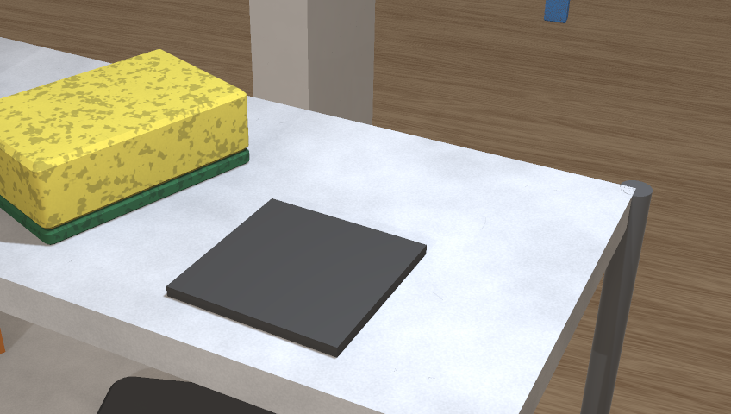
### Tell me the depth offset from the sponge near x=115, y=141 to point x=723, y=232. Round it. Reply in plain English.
Depth difference is 78 in.

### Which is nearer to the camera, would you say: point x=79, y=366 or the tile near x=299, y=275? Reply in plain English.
The tile near x=299, y=275, by the look of it.

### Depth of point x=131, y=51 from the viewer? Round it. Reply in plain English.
Depth: 126 in.

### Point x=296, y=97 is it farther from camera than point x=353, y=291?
yep

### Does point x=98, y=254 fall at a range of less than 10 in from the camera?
nope

